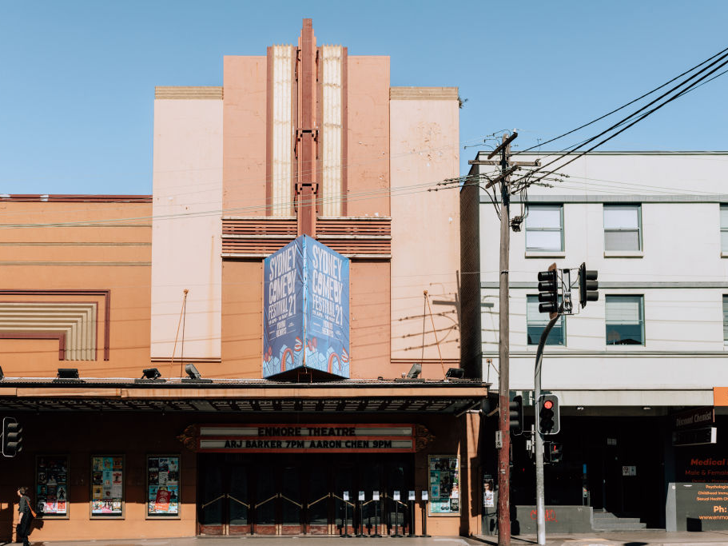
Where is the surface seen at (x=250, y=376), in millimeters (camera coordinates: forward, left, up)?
(31050, 3731, -3389)

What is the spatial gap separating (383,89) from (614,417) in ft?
45.6

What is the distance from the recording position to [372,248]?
105 feet

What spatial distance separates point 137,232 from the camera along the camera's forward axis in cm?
3175

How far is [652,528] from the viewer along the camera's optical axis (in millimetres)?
31871

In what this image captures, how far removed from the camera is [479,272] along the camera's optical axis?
30.9 meters

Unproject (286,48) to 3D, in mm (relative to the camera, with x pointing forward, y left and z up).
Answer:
(32813, 2693, 7799)

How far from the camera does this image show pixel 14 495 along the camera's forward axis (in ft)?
100

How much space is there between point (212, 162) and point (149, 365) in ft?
23.5

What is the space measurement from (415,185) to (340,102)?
12.9 feet

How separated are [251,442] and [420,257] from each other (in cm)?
832

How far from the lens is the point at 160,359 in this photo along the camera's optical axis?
102ft

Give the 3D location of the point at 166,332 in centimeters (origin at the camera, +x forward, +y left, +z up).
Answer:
(3114, 652, -198)

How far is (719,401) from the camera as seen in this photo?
29309 millimetres

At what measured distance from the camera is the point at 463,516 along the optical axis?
3078 cm

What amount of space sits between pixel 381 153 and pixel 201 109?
20.9 feet

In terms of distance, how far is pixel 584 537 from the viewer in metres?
29.6

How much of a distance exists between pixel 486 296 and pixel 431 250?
2616 mm
